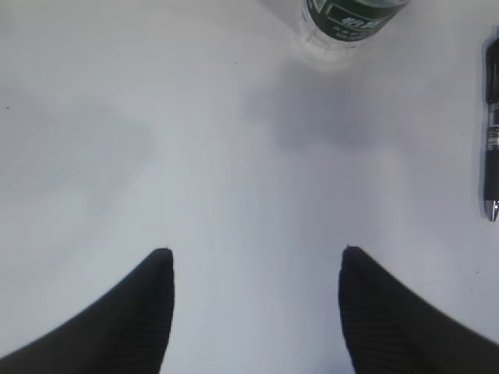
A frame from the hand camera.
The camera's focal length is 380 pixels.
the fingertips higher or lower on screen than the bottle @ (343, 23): lower
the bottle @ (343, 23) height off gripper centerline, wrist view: up: 2.9 in
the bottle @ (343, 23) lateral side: right
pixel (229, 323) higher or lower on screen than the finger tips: lower
